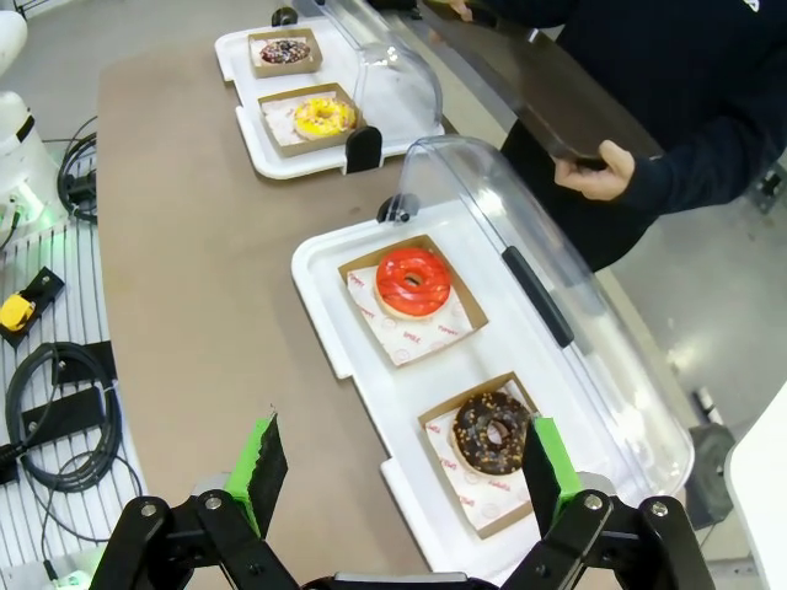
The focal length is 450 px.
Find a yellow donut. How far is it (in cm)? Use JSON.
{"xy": [321, 117], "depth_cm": 64.7}
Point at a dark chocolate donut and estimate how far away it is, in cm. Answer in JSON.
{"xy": [493, 408], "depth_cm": 45.8}
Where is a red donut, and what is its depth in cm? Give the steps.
Position in the image: (413, 279)
Endpoints: (376, 283), (450, 283)
Size in pixels = 450 − 376 = 74 px
Real size ≈ 8.7 cm
Distance = focal length × real size / size in pixels = 450 × 8.7 / 74 = 52.9 cm
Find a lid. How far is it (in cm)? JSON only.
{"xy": [451, 171], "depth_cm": 41.5}
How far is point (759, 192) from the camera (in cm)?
253.7
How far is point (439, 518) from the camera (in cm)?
42.2
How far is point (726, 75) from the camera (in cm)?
44.3
